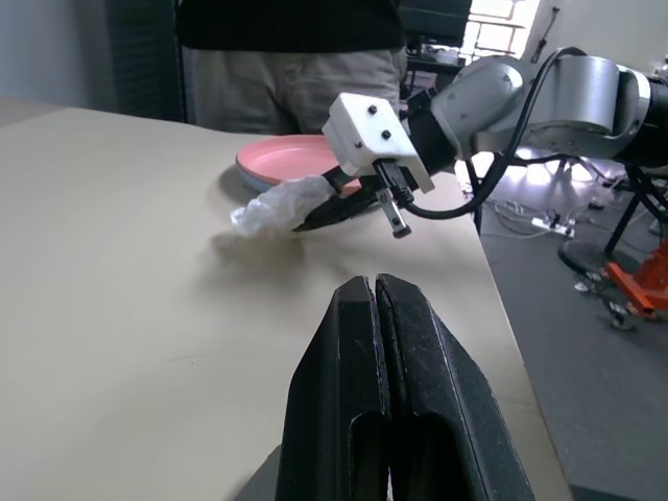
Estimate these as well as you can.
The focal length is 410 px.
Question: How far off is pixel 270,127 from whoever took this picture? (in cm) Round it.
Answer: 76 cm

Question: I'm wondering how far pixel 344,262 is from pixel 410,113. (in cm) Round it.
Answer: 13 cm

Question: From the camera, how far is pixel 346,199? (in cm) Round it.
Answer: 31 cm

